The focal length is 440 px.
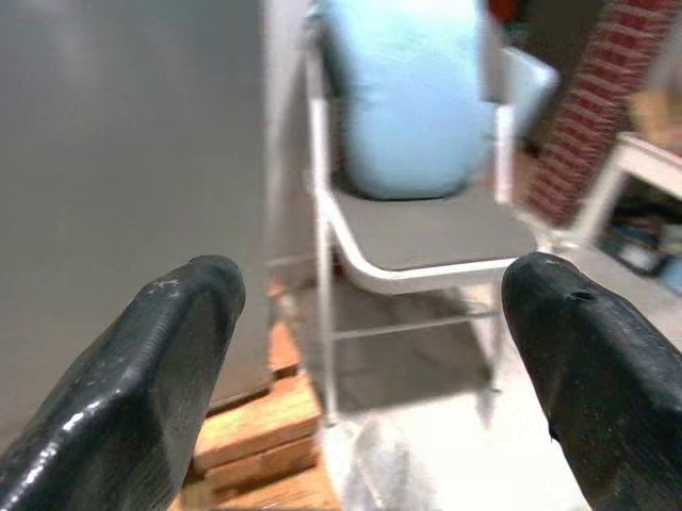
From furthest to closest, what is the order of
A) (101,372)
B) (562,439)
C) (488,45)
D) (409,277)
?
(488,45) > (409,277) > (562,439) > (101,372)

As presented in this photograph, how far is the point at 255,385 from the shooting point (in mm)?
722

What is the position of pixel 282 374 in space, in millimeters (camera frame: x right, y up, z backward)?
(-110, -220, -796)

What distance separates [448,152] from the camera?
86.4 centimetres

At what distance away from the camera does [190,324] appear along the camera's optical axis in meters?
0.07

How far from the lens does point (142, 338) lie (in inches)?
2.49

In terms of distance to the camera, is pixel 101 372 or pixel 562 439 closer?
pixel 101 372

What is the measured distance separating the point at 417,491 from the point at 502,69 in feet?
2.91

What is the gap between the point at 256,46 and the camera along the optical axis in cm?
39.0

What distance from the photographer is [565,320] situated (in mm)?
76

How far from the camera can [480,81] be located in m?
0.86

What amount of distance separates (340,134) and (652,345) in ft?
2.72

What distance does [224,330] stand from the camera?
0.09 meters

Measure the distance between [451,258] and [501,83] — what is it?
43.7 cm

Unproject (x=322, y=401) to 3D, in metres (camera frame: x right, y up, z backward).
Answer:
(-0.045, -0.326, -0.957)

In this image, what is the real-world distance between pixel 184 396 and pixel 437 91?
2.804ft

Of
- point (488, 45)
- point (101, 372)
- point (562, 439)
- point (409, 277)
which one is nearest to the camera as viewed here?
point (101, 372)

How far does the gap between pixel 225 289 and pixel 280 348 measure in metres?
0.76

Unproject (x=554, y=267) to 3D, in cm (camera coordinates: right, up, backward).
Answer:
(4.3, -0.3, -8.8)

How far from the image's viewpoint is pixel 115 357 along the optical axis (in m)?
0.06

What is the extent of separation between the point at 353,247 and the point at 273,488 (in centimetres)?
48.4

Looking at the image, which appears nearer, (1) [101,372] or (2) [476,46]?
(1) [101,372]
